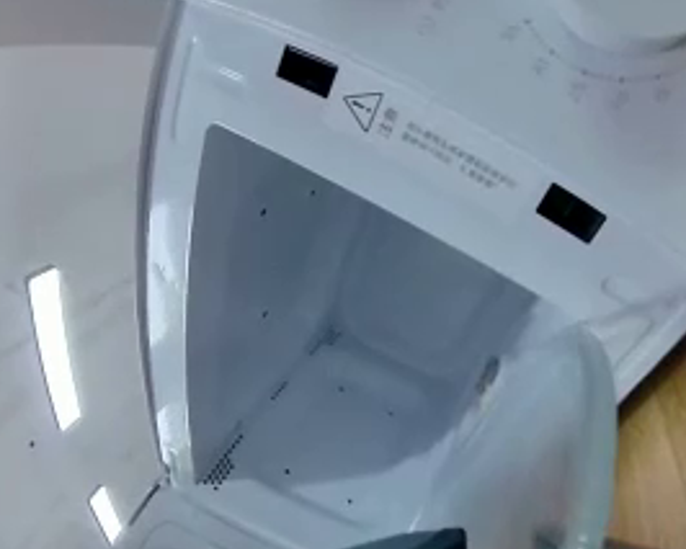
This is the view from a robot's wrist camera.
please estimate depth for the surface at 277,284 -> 356 mm.
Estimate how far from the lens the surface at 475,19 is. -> 77 mm.
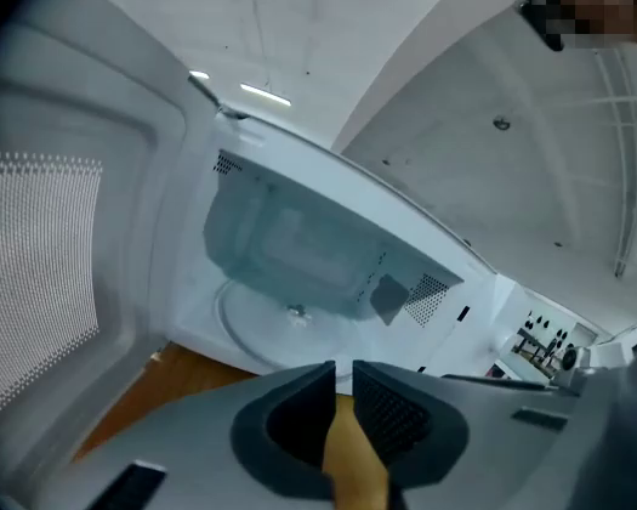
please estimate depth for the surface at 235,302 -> 245 mm.
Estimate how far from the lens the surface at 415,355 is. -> 193 mm.
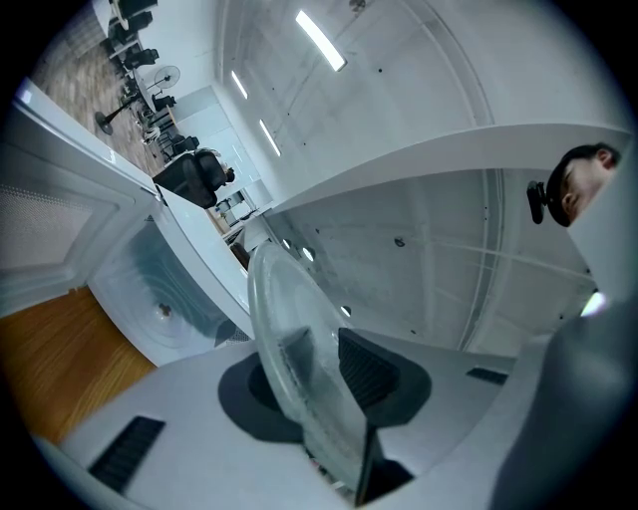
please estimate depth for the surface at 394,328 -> 4028 mm.
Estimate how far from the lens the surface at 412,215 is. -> 1944 mm.
